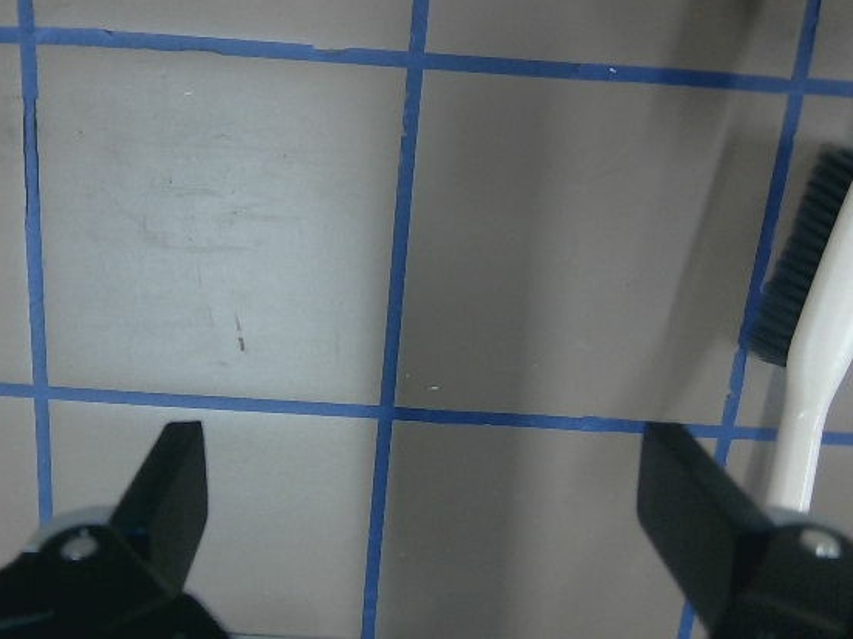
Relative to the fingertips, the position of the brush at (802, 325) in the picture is higher.
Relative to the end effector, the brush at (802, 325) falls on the right.
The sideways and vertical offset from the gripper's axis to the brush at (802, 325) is 0.240 m to the right and 0.053 m down.
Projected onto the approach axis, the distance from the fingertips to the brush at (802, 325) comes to 0.270 m.
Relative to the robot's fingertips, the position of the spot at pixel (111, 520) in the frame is lower.
